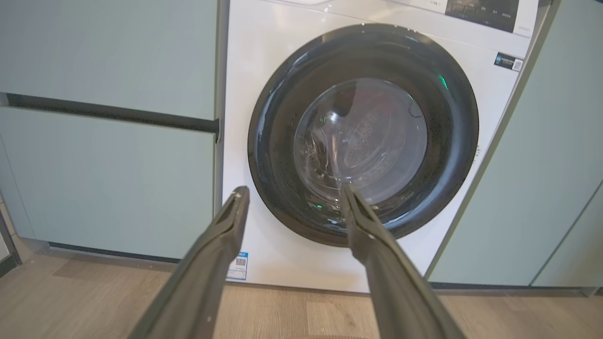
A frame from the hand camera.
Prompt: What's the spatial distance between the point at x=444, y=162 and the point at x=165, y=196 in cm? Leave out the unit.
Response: 66.0

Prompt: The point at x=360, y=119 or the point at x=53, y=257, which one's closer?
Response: point at x=360, y=119

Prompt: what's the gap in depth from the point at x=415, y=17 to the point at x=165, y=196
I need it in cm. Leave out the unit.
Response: 12.4

